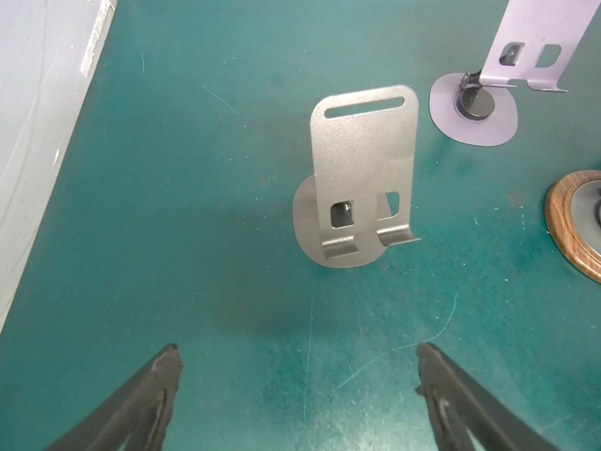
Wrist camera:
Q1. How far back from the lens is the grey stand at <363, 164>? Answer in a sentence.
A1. The distance from the camera to the grey stand at <363, 164> is 14.0 cm.

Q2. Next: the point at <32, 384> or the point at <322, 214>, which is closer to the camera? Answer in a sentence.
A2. From the camera's viewpoint, the closer of the point at <32, 384> and the point at <322, 214> is the point at <322, 214>.

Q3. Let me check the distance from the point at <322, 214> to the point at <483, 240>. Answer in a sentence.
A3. The 3D distance between the point at <322, 214> and the point at <483, 240> comes to 14.8 cm.

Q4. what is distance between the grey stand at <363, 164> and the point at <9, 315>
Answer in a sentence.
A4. distance from the grey stand at <363, 164> to the point at <9, 315> is roughly 28.0 cm

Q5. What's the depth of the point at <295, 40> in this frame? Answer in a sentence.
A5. The distance from the camera to the point at <295, 40> is 28.1 cm.

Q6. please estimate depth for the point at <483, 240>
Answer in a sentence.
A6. Judging by eye, the point at <483, 240> is 20.6 cm from the camera.

